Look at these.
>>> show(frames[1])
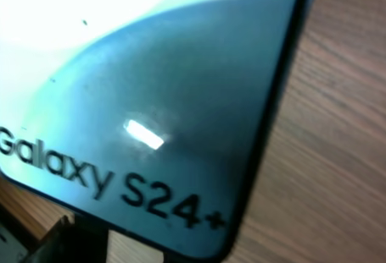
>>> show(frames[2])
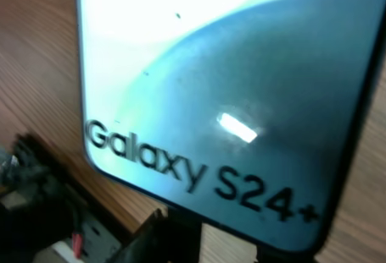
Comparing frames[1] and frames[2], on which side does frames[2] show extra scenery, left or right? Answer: left
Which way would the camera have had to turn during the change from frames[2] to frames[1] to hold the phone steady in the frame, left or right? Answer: left
